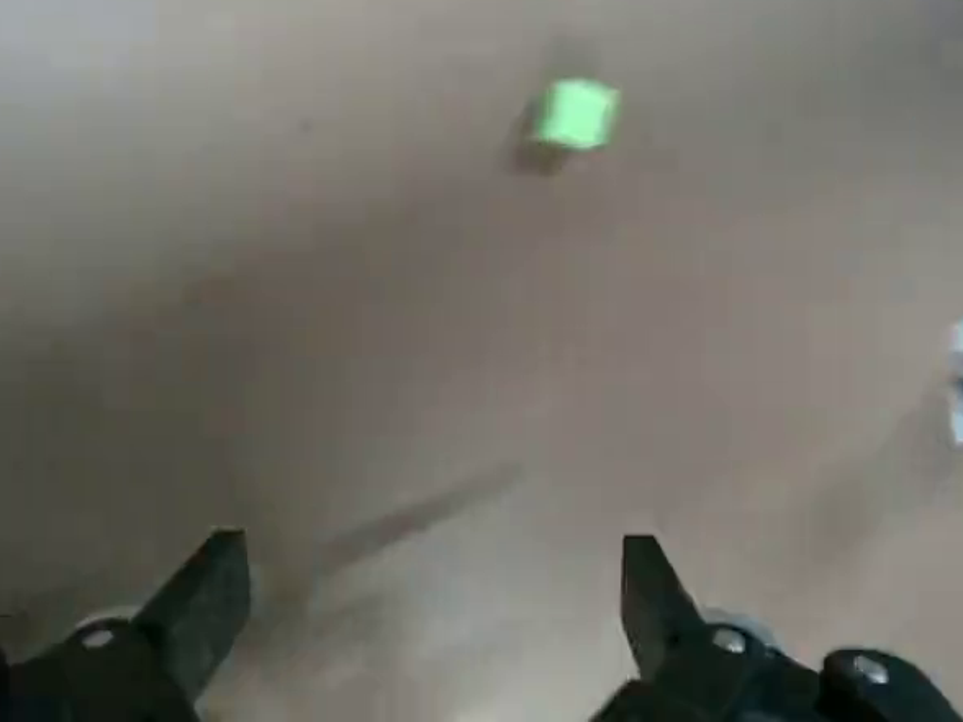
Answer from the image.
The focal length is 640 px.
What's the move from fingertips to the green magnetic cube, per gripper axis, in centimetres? right by 4.4, up by 11.9 and forward by 9.0
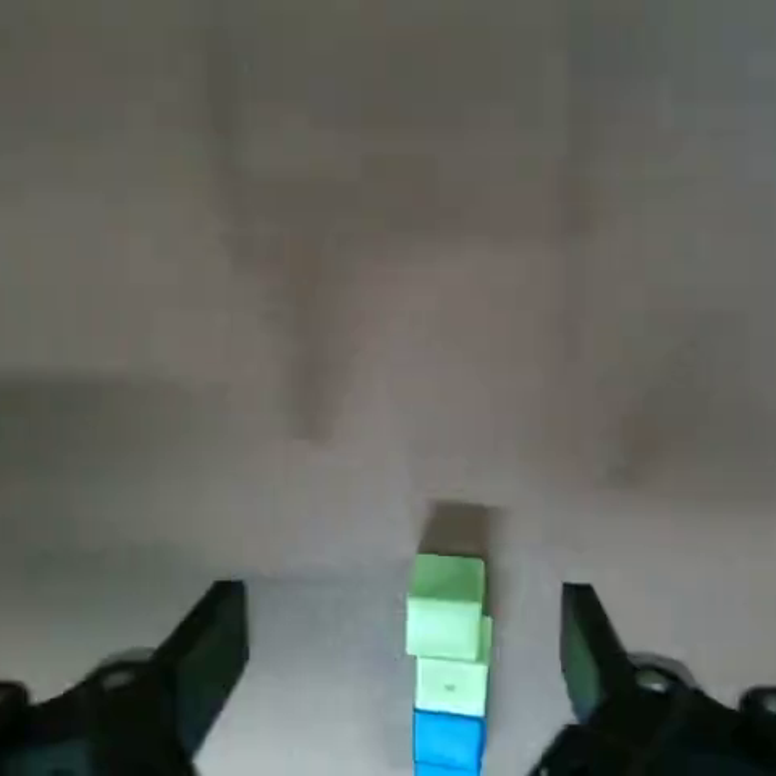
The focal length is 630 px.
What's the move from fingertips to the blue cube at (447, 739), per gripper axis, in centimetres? right by 1.0, down by 5.1 and forward by 1.8
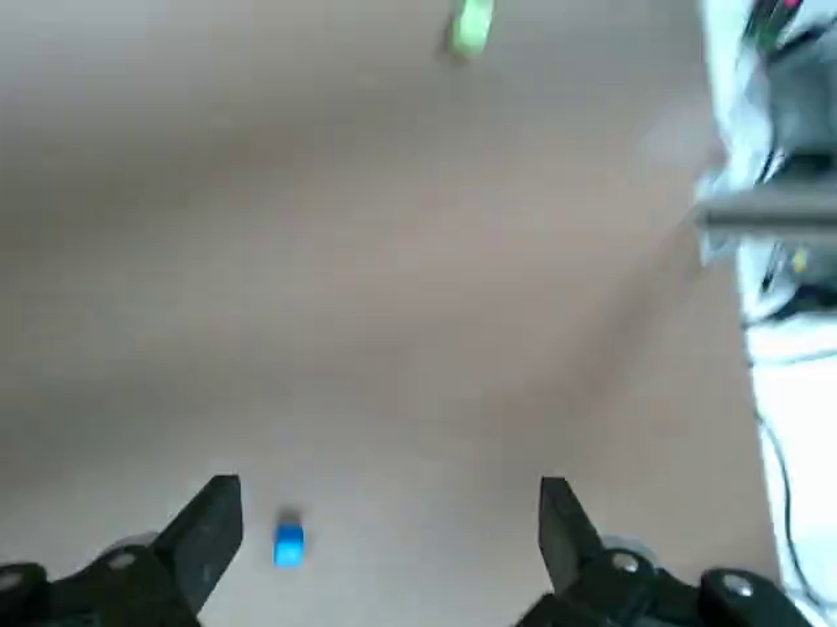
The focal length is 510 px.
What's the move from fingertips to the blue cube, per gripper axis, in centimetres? left by 9.5, down by 15.1 and forward by 20.9
